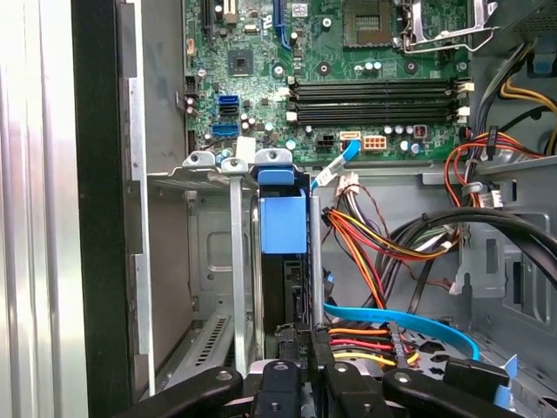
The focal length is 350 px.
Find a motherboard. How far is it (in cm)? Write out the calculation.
Pixel: (308, 77)
Opposite edges: (185, 82), (466, 82)
Apparent size = 466 - 185 = 281 px
Actual size ~ 23.6 cm
Distance = focal length * actual size / apparent size = 350 * 23.6 / 281 = 29.4 cm
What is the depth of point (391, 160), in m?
0.304
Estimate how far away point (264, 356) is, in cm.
16.8
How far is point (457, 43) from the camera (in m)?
0.289
